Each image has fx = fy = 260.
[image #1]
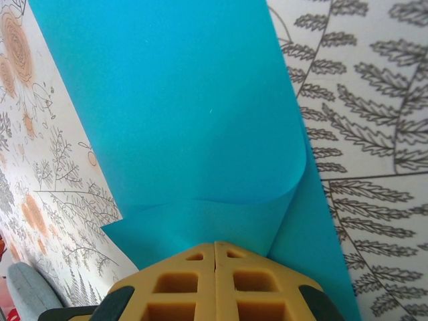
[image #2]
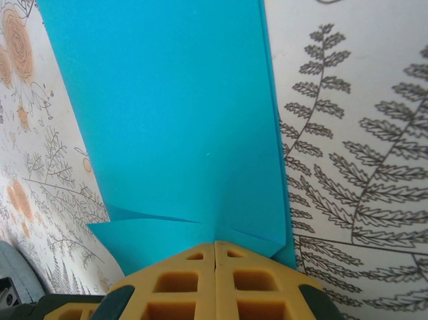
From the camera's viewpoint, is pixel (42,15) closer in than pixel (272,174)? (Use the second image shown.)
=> No
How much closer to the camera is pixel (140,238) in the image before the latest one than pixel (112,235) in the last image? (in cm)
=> 2.1 centimeters
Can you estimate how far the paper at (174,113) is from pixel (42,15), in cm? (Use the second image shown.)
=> 9.6 centimeters
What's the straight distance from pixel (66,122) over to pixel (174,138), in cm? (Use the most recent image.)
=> 8.8 centimeters
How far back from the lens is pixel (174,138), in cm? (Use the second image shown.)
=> 9.1 centimeters
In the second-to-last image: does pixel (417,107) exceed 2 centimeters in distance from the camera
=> Yes
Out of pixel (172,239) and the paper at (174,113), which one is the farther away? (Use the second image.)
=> Pixel (172,239)
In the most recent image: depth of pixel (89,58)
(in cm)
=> 11.0 centimeters
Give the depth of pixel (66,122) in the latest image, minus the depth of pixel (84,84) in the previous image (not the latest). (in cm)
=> 2.7 centimeters
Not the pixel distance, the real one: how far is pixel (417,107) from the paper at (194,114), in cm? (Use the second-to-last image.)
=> 5.4 centimeters
